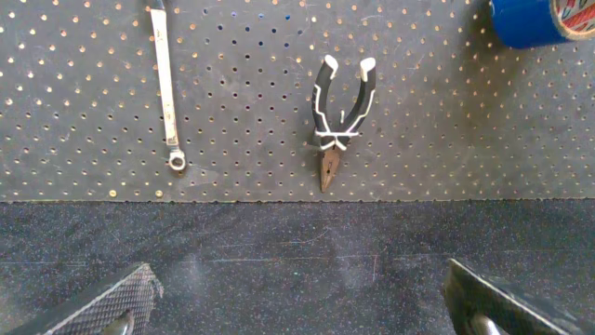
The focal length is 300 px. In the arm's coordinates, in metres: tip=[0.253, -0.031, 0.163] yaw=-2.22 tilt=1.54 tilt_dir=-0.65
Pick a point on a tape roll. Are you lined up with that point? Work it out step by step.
Tape roll: pixel (538, 19)
Going straight down, the gripper lands: below the picture
Error right in the picture: about 0.196 m
Error up in the picture: about 0.243 m
Picture right, in the arm's axes = (cos(yaw), sin(yaw)) = (cos(-2.22), sin(-2.22)) = (-0.605, -0.797)
Picture up, in the arm's axes = (-sin(yaw), cos(yaw)) = (0.797, -0.605)
Move = error right * picture right + error up * picture up = 0.196 * (-0.605, -0.797) + 0.243 * (0.797, -0.605) = (0.075, -0.303) m
New position = tip + move = (0.253, -0.031) + (0.075, -0.303) = (0.328, -0.334) m
Length of the move = sqrt(0.075^2 + (-0.303)^2) = 0.312 m
Lined up (within 0.02 m)? 0.312 >= 0.02, so no
